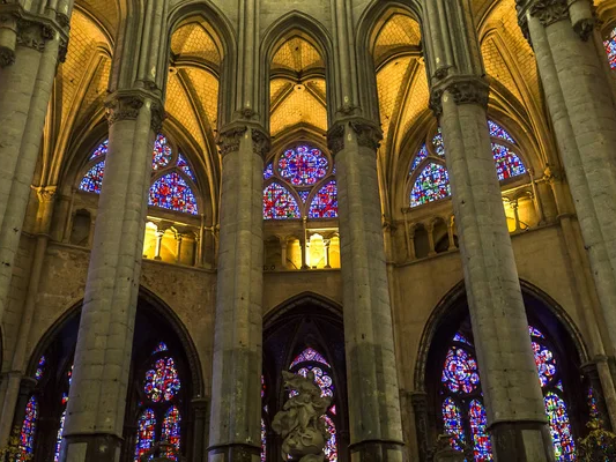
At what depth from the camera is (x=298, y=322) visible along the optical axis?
926 inches

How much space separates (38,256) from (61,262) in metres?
0.69

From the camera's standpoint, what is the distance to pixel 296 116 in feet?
80.0

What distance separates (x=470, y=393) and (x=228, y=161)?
35.5ft

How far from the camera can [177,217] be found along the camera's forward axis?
2253 cm

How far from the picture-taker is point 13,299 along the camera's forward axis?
18.5m

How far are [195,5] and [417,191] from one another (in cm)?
963

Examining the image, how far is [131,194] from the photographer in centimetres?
1354

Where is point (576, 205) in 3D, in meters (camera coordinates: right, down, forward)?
(4.01, -0.39, 10.47)

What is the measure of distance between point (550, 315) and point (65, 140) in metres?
15.5

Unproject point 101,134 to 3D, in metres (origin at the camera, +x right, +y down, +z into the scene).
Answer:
(-6.64, -3.10, 22.34)

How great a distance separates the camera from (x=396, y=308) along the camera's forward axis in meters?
20.6

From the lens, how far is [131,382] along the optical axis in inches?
850

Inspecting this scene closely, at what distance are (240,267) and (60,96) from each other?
10461 millimetres

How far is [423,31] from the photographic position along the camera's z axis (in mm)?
16427

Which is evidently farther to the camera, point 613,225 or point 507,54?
point 507,54

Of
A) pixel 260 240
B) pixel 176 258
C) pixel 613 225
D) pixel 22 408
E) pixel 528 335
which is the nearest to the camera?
pixel 613 225

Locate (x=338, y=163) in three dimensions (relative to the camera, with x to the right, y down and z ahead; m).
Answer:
(0.69, -1.54, 15.92)

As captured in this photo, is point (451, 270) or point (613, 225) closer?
point (613, 225)

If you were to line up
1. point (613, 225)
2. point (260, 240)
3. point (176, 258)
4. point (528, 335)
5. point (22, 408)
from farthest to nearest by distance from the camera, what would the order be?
point (176, 258), point (22, 408), point (260, 240), point (528, 335), point (613, 225)

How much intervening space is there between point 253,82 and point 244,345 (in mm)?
6683

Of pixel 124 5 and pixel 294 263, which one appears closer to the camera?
pixel 124 5

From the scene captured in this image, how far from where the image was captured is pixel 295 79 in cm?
2197
